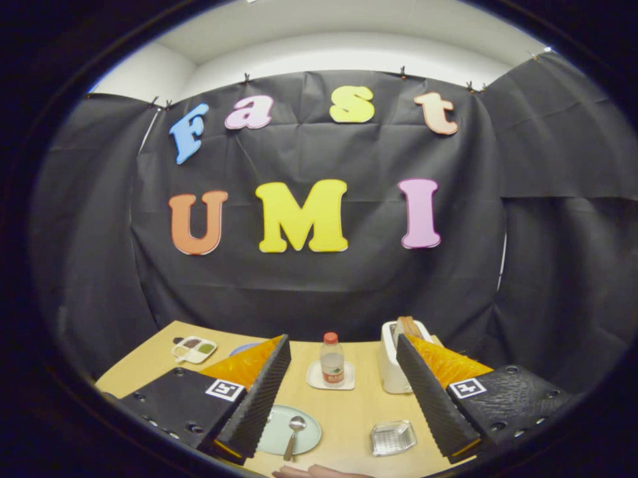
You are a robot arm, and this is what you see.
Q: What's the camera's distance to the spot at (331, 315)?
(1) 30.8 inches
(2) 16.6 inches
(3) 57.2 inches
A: 1
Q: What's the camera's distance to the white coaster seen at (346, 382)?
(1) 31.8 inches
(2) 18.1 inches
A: 2
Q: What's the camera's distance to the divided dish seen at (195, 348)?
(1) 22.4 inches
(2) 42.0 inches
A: 1
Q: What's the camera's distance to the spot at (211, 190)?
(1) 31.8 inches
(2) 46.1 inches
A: 1
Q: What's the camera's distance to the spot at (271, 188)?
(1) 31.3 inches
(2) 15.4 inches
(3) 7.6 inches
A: 1
